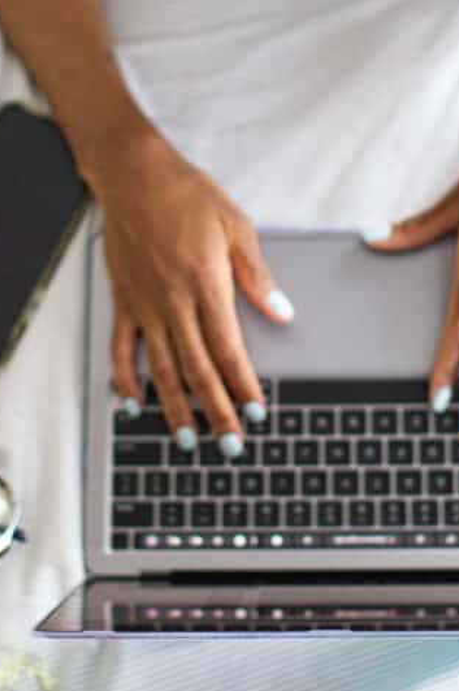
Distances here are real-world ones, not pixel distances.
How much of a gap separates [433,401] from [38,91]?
0.44 metres

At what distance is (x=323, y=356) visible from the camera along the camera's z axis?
1.03m

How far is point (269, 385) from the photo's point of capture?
3.39ft

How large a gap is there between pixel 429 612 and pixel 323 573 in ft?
0.28

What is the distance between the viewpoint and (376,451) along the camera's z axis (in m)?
1.02

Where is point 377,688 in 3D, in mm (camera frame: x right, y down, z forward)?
(115, 264, 1053)

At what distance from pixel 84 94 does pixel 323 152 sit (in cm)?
21

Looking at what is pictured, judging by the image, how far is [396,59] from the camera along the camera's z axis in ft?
3.70

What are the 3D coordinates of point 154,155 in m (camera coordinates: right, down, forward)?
(-0.06, -0.16, 1.09)

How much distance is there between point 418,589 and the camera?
3.30 feet

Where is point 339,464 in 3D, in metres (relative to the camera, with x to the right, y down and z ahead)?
(0.08, 0.09, 1.02)

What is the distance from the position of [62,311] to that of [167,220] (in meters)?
0.12

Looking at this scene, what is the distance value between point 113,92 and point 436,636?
51cm

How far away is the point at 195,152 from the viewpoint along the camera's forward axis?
1143 mm

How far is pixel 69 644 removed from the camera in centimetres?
108

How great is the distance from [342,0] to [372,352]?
33cm

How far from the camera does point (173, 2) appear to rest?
3.80 ft

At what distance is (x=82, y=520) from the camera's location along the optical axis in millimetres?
1078
